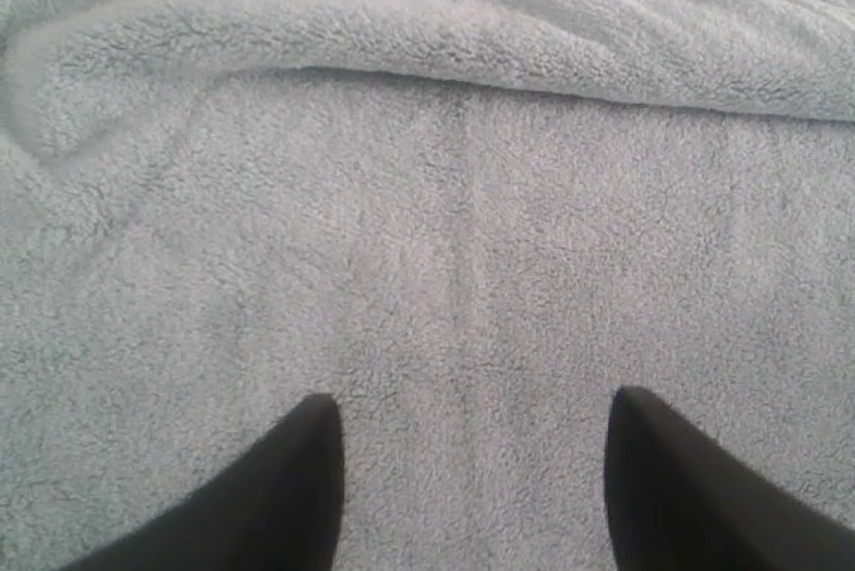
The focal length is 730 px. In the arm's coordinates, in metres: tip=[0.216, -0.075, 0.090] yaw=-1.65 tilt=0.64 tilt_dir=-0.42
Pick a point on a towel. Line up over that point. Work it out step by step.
Towel: pixel (464, 195)
Going straight down, the gripper lands at: (399, 470)
Gap right in the picture ≈ 0.019 m
Gap up in the picture ≈ 0.085 m
Picture right, in the arm's axes = (cos(yaw), sin(yaw)) = (cos(-1.65), sin(-1.65)) = (-0.079, -0.997)
Picture up, in the arm's axes = (-sin(yaw), cos(yaw)) = (0.997, -0.079)
Move = gap right × picture right + gap up × picture up = 0.019 × (-0.079, -0.997) + 0.085 × (0.997, -0.079) = (0.083, -0.026) m
Goal = tip + move = (0.216, -0.075) + (0.083, -0.026) = (0.299, -0.101) m
Distance to move = √(0.083² + (-0.026)²) = 0.087 m
Lined up to begin with (within 0.02 m)? 0.087 ≥ 0.02, so no
